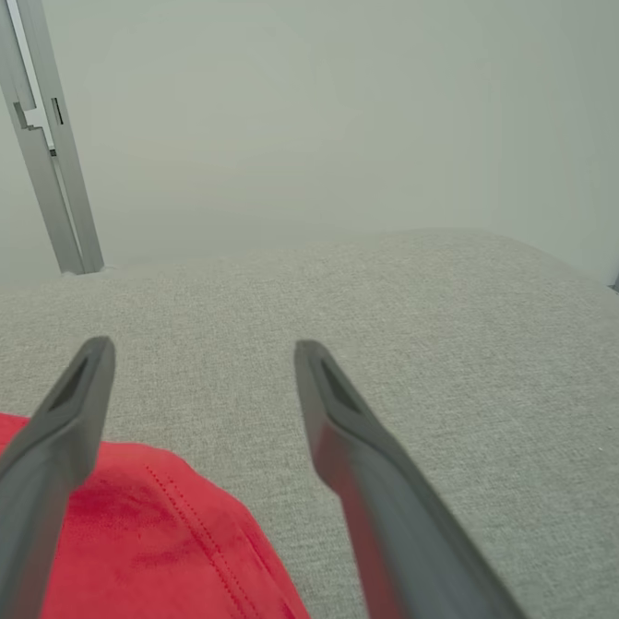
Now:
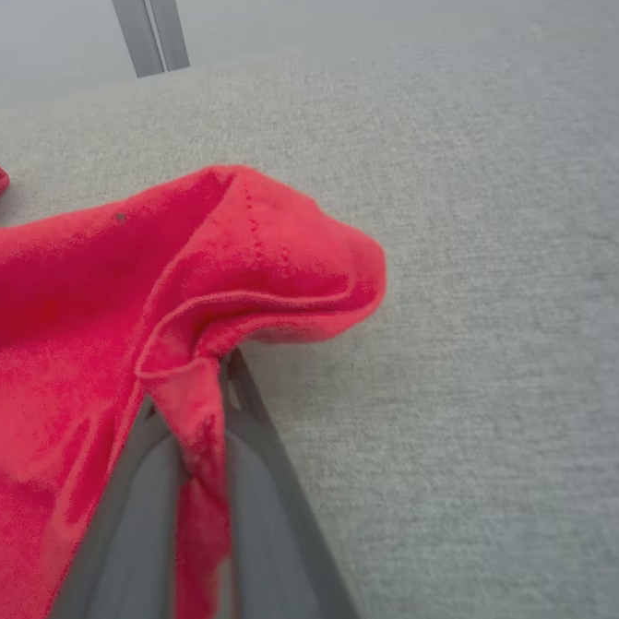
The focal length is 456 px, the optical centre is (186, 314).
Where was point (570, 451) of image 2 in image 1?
[296, 539]
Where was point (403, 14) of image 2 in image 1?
[260, 229]
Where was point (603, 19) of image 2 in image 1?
[356, 263]
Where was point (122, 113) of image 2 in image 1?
[44, 312]
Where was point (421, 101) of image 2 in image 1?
[242, 318]
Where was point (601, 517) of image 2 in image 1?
[308, 576]
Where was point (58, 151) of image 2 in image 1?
out of view
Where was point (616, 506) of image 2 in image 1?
[316, 568]
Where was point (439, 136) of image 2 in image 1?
[249, 344]
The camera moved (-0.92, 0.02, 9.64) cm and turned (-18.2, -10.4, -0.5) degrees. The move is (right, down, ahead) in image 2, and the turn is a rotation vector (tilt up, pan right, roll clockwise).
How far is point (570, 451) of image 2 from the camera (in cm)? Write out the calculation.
Match in image 1: (296, 539)
Lens distortion: too large to triangulate
Depth by eye ~ 10.6 cm
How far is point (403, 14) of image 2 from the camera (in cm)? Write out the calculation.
Match in image 1: (260, 229)
Lens distortion: too large to triangulate
Depth by eye ~ 52.6 cm
